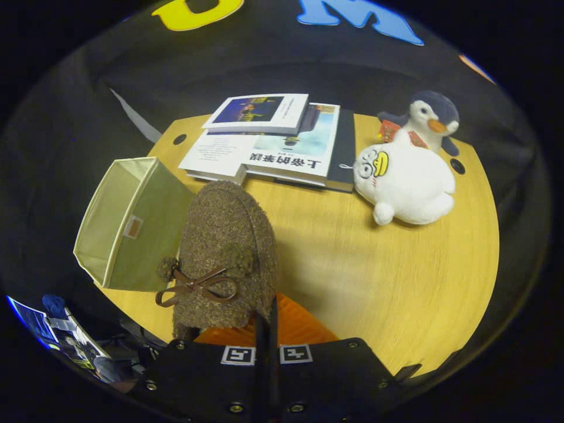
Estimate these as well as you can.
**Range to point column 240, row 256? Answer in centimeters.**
11.3 cm from the camera.

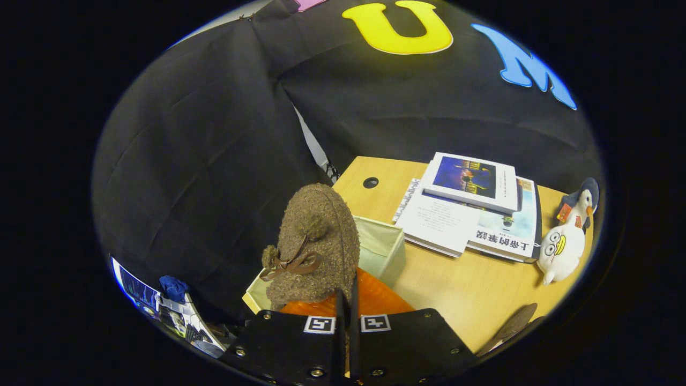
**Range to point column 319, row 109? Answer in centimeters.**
72.5 cm from the camera.

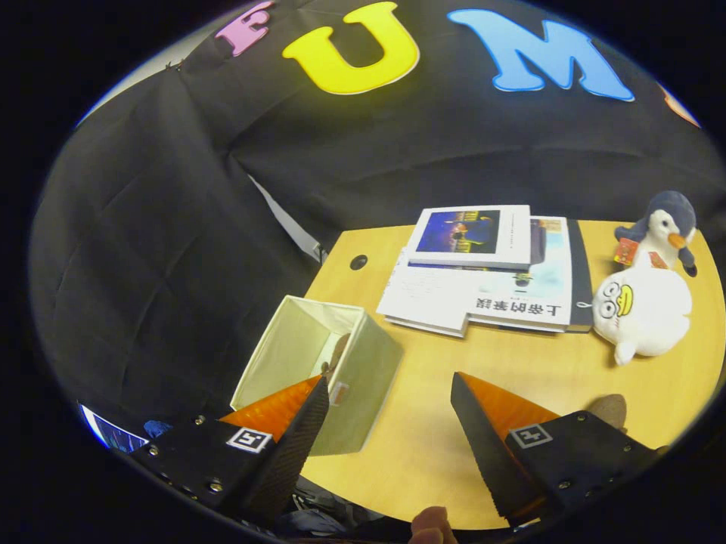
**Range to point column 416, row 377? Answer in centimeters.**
39.8 cm from the camera.

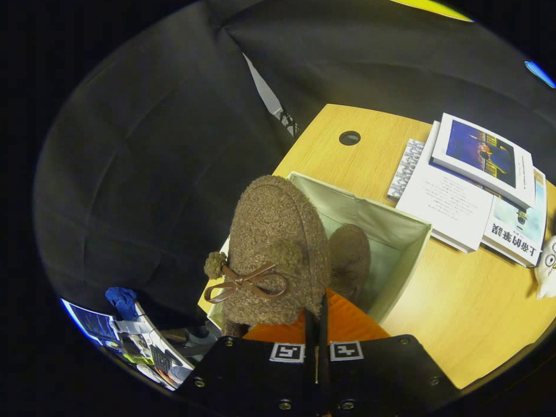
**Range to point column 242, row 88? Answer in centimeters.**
65.6 cm from the camera.

